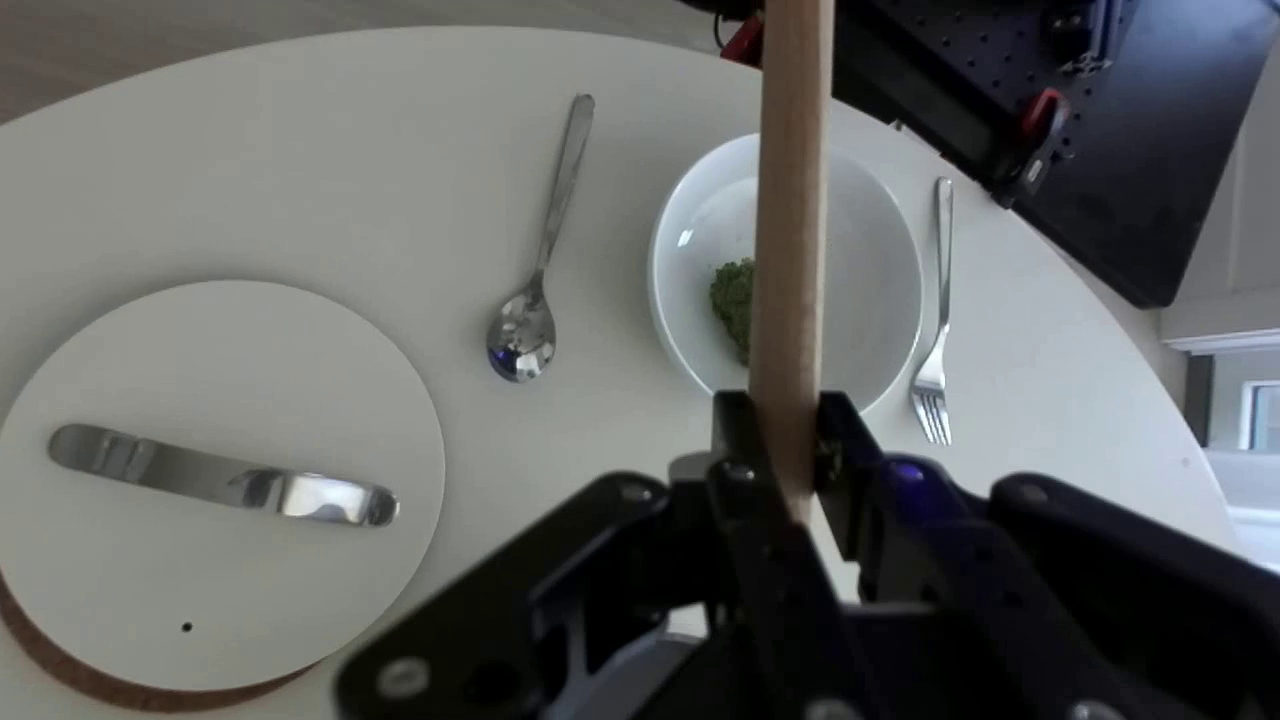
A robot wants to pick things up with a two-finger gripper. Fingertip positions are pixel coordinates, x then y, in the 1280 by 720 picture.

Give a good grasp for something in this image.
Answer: [[218, 521], [245, 435]]

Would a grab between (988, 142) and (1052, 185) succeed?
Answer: Yes

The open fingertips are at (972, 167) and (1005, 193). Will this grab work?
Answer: No

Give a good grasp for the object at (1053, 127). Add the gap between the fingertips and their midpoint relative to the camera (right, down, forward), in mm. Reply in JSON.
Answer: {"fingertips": [[997, 133], [1059, 161]], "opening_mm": 60, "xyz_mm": [290, -163, 555]}

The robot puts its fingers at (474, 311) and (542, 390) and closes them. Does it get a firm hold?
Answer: Yes

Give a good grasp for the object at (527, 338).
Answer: [[470, 310], [566, 378]]

